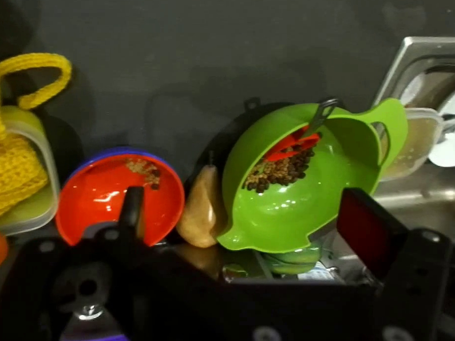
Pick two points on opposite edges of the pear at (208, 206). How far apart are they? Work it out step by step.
Physical size: about 9.0 cm
Edges: (193, 245), (219, 180)
Apparent size = sqrt((219 - 193)^2 + (245 - 180)^2) = 70 px
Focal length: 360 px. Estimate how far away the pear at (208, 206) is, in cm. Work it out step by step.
Depth = focal length * physical size / apparent size = 360 * 9.0 / 70 = 46.3 cm
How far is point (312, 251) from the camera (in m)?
0.49
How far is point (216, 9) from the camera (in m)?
0.36
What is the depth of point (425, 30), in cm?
44.1
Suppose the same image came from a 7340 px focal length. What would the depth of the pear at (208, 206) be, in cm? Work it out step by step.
Depth = focal length * physical size / apparent size = 7340 * 9.0 / 70 = 943.7 cm
